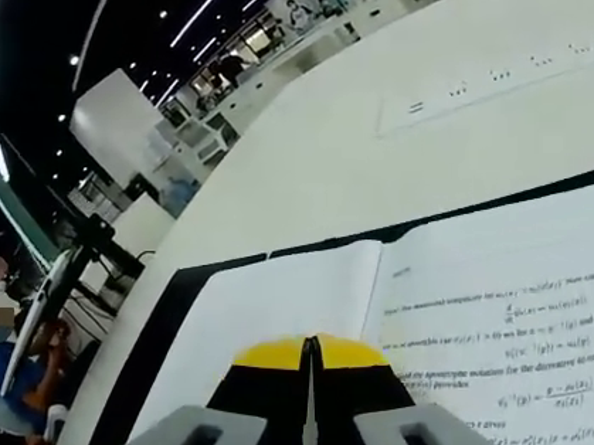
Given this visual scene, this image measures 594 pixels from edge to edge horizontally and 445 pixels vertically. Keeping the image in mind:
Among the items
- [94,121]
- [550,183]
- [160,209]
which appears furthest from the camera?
[94,121]

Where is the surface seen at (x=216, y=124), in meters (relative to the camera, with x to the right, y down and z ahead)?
(-0.862, -1.037, 2.975)

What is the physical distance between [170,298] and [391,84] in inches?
14.27

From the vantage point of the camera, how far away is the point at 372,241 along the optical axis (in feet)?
0.509

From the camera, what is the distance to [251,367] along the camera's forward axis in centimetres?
8.3

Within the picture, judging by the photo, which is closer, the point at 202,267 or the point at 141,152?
the point at 202,267

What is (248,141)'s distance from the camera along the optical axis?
61.9 centimetres

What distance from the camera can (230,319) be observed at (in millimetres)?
200

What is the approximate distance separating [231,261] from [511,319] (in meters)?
0.235

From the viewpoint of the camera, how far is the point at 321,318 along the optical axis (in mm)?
142

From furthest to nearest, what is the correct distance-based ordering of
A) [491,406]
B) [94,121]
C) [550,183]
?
[94,121] → [550,183] → [491,406]

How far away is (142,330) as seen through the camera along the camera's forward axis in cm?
30.6

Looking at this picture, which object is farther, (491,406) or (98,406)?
(98,406)

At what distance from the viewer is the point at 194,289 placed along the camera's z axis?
0.932 ft

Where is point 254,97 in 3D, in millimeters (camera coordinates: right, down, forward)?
(-363, -1052, 2349)

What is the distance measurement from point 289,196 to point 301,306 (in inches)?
5.69

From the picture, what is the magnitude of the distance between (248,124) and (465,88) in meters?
2.564

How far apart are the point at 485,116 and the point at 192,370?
273 millimetres

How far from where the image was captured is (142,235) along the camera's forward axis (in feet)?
5.923

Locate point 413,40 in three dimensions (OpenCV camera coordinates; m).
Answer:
(0.192, -0.301, 0.403)

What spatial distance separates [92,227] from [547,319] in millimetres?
620

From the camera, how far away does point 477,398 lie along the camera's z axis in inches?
2.70

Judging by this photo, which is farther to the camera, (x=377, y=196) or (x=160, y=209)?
(x=160, y=209)
